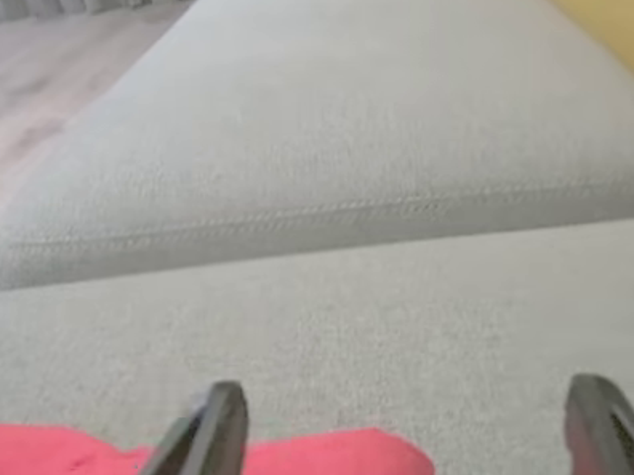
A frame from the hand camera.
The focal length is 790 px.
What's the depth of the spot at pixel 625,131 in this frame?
The range from the camera to the spot at pixel 625,131 is 57.8 centimeters.
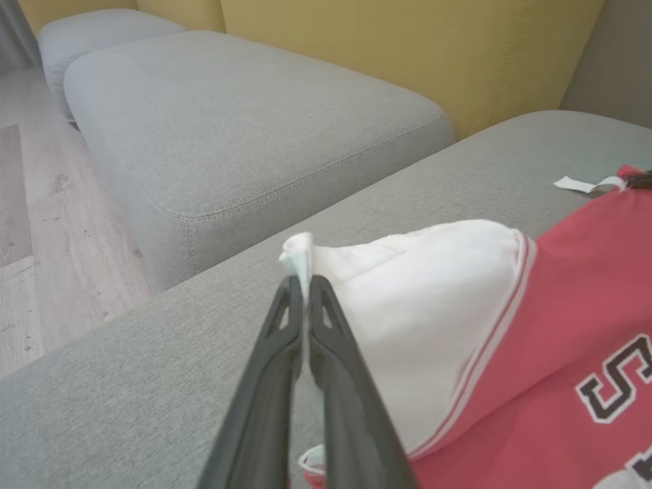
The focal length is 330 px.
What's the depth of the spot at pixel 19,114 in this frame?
The range from the camera to the spot at pixel 19,114 is 160.9 centimeters.
